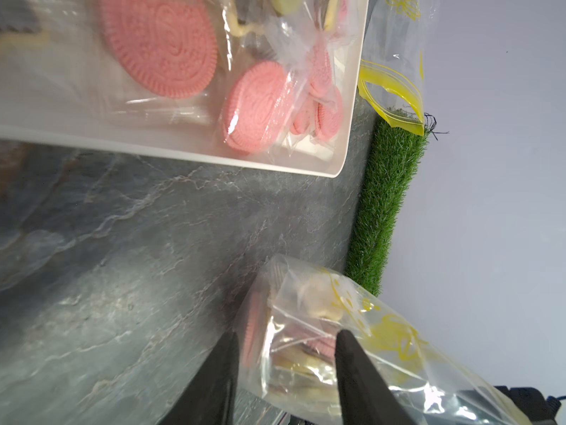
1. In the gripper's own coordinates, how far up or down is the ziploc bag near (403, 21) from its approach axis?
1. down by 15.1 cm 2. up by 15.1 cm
2
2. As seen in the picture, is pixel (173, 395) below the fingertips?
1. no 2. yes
2
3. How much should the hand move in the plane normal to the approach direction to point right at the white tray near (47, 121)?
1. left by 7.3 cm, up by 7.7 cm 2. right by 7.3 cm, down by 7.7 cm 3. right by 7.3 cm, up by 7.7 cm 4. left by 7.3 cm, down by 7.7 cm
1
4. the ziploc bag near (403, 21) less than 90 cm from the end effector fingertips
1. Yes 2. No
1
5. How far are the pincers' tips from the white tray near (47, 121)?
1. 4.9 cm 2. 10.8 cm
2
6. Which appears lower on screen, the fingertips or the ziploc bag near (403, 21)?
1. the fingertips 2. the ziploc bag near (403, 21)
1
